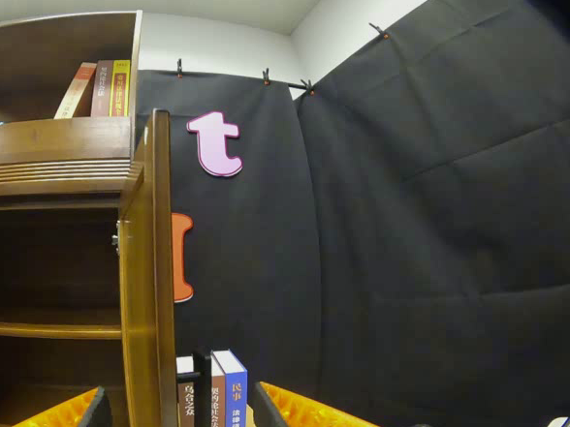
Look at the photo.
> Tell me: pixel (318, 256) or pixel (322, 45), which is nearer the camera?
pixel (318, 256)
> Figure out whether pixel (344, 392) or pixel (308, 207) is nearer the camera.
pixel (344, 392)
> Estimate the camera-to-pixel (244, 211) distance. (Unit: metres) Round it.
1.11
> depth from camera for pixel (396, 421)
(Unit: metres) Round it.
0.73
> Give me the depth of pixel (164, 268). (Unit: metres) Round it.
0.17
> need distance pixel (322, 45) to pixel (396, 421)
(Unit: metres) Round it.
2.63
